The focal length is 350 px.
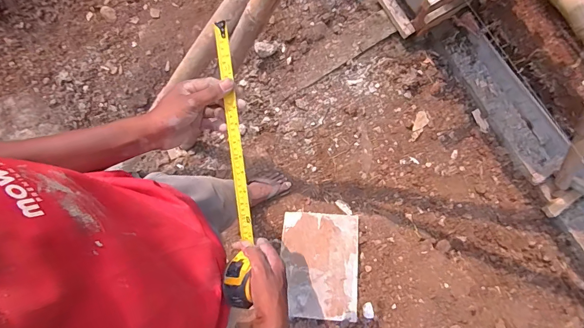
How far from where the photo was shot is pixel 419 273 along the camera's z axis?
1304 millimetres

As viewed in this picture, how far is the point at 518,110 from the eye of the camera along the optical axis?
5.506 feet

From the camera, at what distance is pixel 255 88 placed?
5.257ft

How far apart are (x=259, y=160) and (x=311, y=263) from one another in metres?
0.464

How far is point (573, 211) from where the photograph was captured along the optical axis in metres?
1.566

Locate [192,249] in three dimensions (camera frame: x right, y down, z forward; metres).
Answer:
(-0.124, 0.107, 0.443)

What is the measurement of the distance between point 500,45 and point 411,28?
1.318 feet

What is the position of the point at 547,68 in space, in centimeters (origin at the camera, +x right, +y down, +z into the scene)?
(111.5, -41.7, 154.4)

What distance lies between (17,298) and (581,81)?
201.7 centimetres

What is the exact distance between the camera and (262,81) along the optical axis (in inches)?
63.27

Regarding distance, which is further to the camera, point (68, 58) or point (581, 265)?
point (581, 265)

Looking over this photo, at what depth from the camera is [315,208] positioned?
1463 mm

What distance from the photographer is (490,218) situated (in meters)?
1.604

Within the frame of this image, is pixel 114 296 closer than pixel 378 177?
Yes

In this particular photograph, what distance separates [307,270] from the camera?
1321 mm

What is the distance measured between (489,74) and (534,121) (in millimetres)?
306

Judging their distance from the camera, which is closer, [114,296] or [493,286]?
[114,296]

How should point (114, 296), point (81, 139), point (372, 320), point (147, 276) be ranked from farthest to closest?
point (372, 320), point (81, 139), point (147, 276), point (114, 296)

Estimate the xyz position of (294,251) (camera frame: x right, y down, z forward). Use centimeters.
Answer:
(0.8, 33.6, 136.2)

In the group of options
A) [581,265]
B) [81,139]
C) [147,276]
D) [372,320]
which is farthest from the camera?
[581,265]

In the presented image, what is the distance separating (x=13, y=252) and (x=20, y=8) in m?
1.610

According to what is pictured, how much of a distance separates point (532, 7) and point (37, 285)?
196.6cm

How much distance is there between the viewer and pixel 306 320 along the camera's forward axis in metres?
1.248
